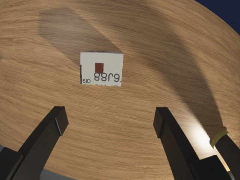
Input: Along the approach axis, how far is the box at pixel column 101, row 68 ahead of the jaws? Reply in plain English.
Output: Roughly 78 mm.
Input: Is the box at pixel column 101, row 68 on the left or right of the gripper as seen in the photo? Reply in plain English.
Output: Left, no doubt.
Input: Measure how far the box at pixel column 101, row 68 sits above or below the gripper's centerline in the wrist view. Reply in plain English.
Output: You need 33 mm up.
